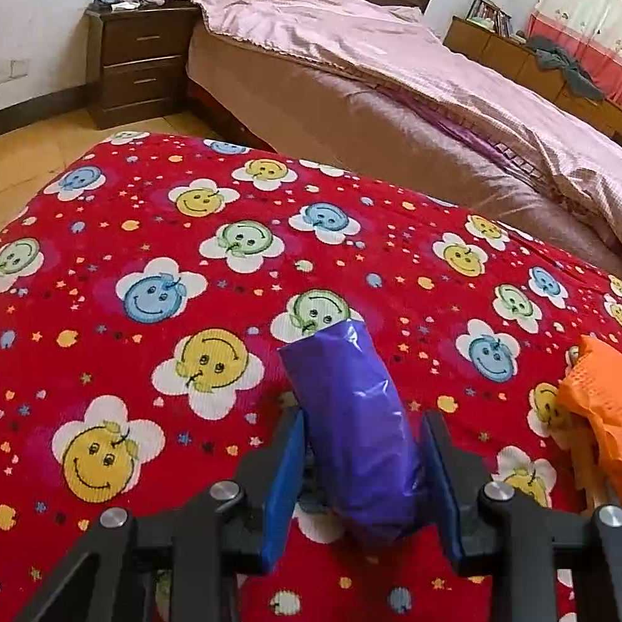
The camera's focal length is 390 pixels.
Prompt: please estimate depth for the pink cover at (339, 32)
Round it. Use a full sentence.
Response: The range from the camera to the pink cover at (339, 32) is 109 cm.

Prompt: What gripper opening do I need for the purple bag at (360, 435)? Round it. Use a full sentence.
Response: The true width of the purple bag at (360, 435) is 3 cm.

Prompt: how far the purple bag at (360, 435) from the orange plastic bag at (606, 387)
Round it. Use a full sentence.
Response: The purple bag at (360, 435) and the orange plastic bag at (606, 387) sit about 13 cm from each other.

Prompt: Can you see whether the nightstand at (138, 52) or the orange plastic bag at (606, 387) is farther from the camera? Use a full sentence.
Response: Comparing the orange plastic bag at (606, 387) and the nightstand at (138, 52), the more distant object is the nightstand.

